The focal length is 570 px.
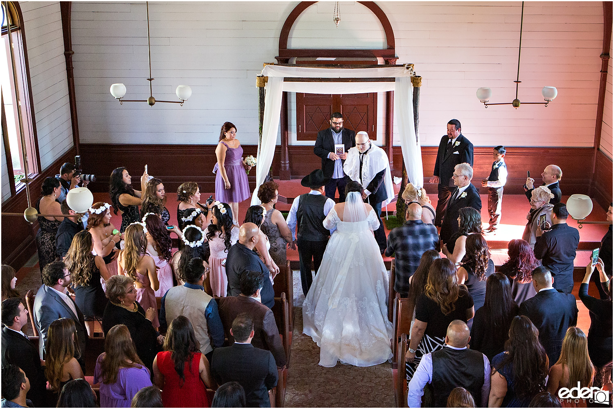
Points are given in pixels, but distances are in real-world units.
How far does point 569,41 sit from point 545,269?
22.7 feet

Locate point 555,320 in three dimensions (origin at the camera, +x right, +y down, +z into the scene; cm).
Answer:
(180, 84, 412)

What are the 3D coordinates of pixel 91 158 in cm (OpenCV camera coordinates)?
(-387, -82, 1022)

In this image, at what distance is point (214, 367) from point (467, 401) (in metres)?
1.56

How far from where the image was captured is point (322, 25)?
9.76 metres

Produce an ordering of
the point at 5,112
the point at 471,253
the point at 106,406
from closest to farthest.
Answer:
1. the point at 106,406
2. the point at 471,253
3. the point at 5,112

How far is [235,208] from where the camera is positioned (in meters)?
8.10

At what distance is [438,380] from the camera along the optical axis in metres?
3.55

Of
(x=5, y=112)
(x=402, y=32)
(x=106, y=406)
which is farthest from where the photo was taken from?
(x=402, y=32)

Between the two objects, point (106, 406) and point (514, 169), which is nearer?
point (106, 406)

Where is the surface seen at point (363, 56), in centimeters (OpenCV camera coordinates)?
(97, -255, 979)

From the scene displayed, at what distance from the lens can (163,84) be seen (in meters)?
9.93

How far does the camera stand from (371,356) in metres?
5.36

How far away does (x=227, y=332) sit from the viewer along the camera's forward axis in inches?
171

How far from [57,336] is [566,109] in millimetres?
9076

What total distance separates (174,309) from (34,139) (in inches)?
206

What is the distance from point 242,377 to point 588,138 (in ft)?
28.2

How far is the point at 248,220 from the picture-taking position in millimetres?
5211

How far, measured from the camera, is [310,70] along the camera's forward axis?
752 centimetres

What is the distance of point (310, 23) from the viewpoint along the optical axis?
9.75m

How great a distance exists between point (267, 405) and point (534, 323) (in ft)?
6.59

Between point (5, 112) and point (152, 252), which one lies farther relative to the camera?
point (5, 112)

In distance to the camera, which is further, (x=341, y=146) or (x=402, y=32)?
(x=402, y=32)
